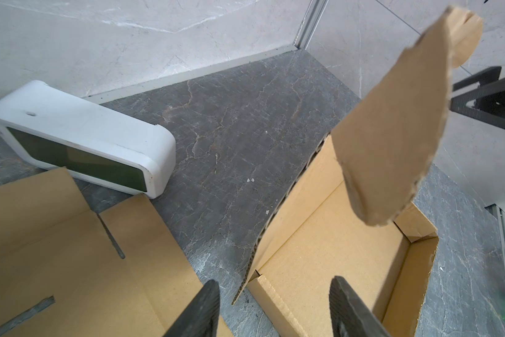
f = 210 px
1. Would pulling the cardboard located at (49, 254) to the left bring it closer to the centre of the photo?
no
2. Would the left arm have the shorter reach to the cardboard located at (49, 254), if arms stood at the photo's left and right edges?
yes
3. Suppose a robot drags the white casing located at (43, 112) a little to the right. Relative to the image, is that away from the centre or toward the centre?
toward the centre
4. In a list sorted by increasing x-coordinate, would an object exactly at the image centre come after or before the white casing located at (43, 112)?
after
